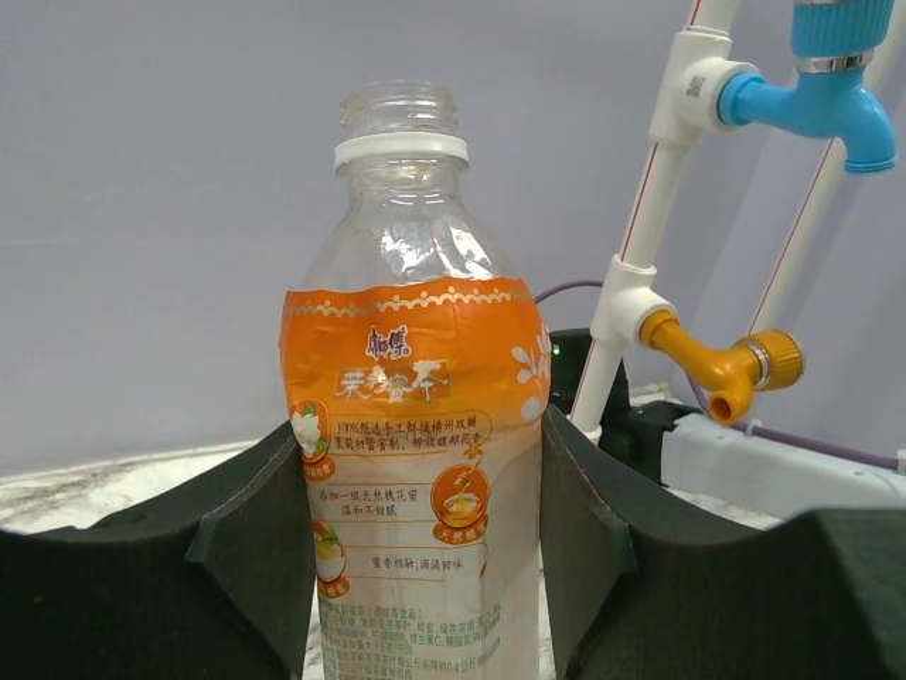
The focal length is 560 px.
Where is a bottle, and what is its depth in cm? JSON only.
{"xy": [416, 346], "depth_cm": 10.3}
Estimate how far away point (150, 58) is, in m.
0.446
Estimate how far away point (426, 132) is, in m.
0.116
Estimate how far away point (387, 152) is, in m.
0.115
